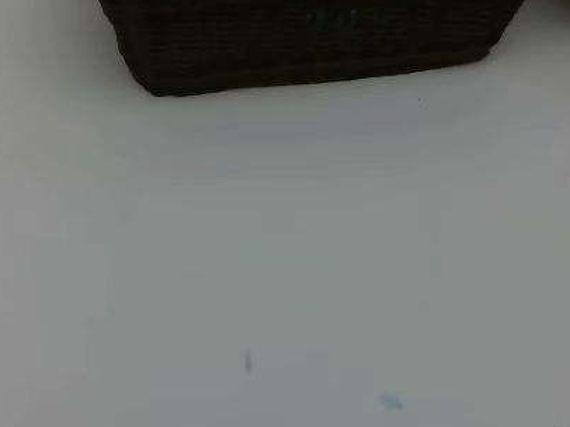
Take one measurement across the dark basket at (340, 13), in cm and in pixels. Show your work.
Actual span: about 23.3 cm
Edge pixels: (103, 7), (518, 7)
Span in pixels = 518 - 103 = 415 px
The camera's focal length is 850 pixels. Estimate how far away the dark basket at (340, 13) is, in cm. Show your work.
Distance = focal length * actual span / span in pixels = 850 * 23.3 / 415 = 47.7 cm
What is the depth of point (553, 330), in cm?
40.5
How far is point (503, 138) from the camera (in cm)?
48.9
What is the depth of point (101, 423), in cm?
36.8
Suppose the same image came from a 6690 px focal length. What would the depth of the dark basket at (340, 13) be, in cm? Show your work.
Distance = focal length * actual span / span in pixels = 6690 * 23.3 / 415 = 375.6 cm
